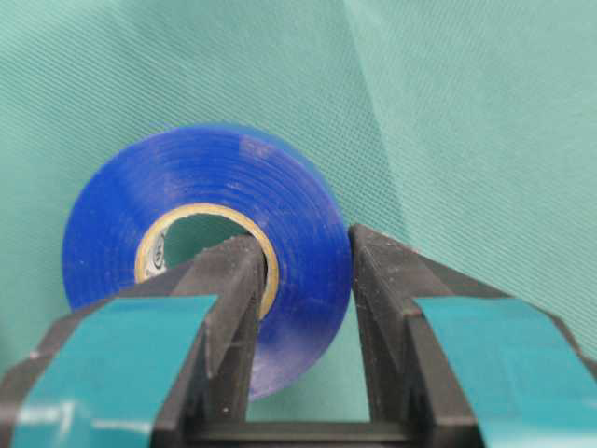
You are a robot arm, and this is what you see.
Input: Distance of point <527, 21> from camera < 0.1 metres?
Output: no
Input: Who's closer to the camera, point <229, 63> or point <44, 343>?
Output: Point <44, 343> is closer.
Input: Work out whether point <173, 355> or point <172, 94> is the more distant one.
Output: Point <172, 94>.
Input: Looking at this photo, what's the depth of point <454, 107>, in meters? A rough figure will do.
Output: The depth is 0.17 metres.
